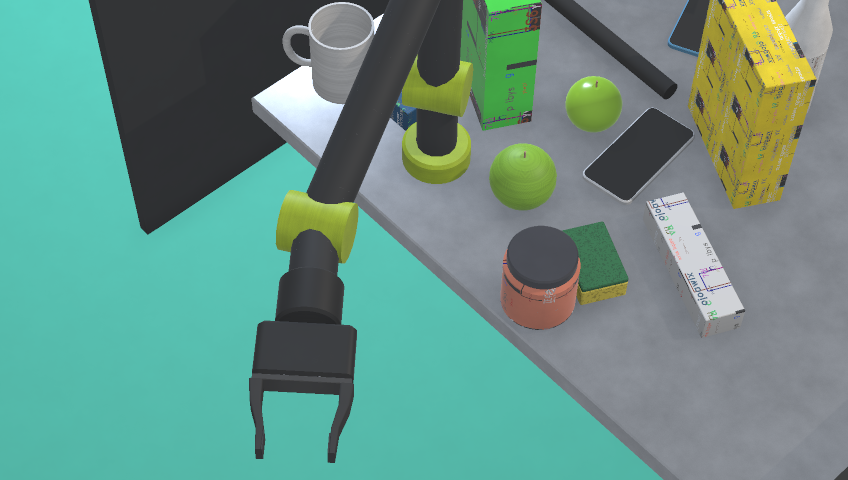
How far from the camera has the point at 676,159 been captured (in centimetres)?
197.2

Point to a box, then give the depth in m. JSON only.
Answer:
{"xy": [750, 97], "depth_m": 1.801}

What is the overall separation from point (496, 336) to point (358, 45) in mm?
764

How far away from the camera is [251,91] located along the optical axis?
8.661 ft

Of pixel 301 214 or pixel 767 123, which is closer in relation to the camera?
pixel 301 214

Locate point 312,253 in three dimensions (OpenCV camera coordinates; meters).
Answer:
(-0.112, 0.014, 1.599)

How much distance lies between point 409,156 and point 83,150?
3.428 feet

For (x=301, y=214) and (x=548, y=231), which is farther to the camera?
(x=548, y=231)

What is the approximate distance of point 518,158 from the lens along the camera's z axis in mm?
1876

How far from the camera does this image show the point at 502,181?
1877mm

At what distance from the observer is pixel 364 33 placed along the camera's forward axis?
201.5 cm

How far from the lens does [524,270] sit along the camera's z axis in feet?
5.755

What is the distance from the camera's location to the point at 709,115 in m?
1.949

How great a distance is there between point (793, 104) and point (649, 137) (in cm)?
23.9

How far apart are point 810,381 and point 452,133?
50.6cm

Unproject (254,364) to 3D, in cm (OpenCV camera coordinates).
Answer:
(-16.4, 12.1, 154.0)

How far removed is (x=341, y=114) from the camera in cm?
165.2

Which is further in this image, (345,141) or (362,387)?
(362,387)
